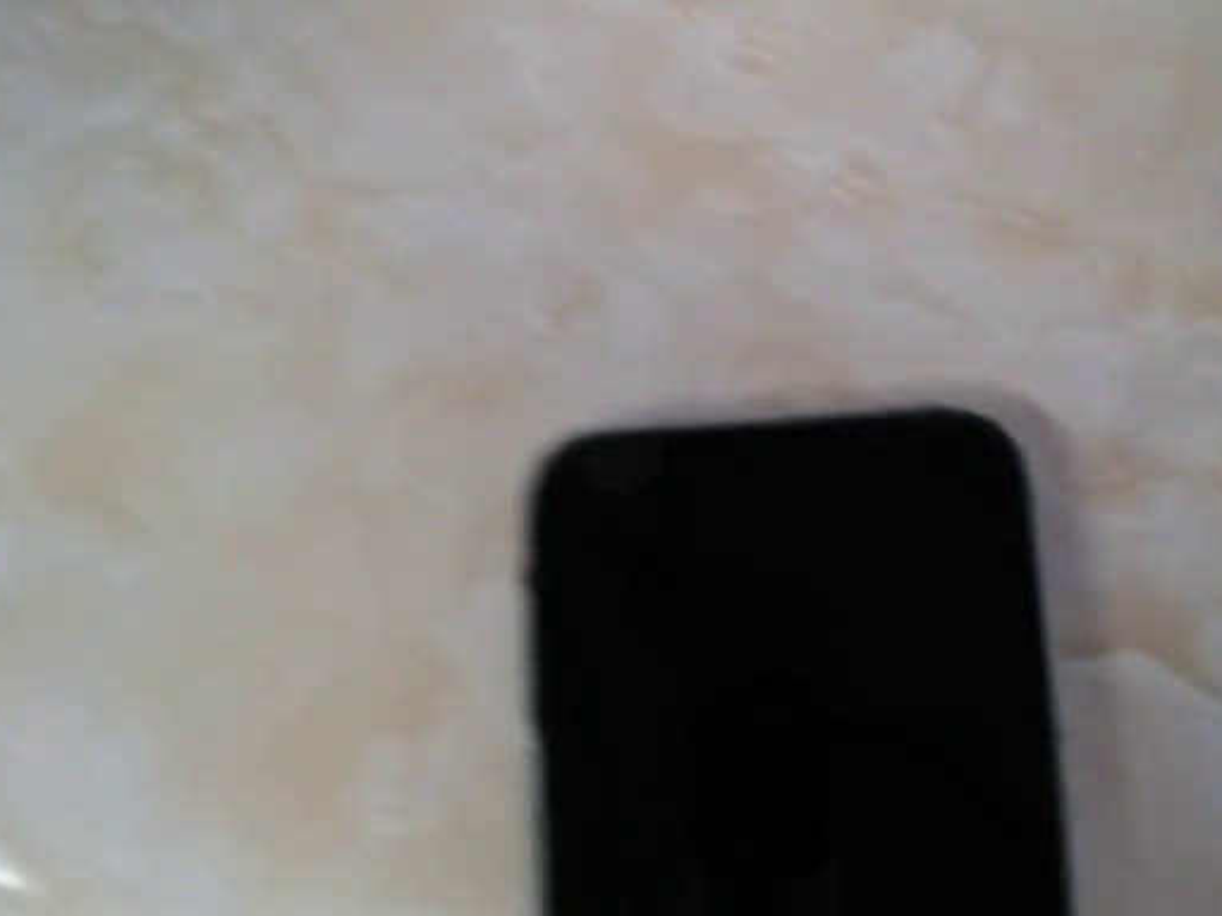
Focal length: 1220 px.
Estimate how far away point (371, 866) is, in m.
0.160
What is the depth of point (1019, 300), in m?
0.185
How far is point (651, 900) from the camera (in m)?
0.150
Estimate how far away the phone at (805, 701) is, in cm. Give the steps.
True size ≈ 6.8 cm
Edges: (535, 716), (1048, 688)
Size in the image = √((1048 − 535)² + (716 − 688)²) = 514 px
Depth = focal length × true size / size in the image = 1220 × 6.8 / 514 = 16.1 cm
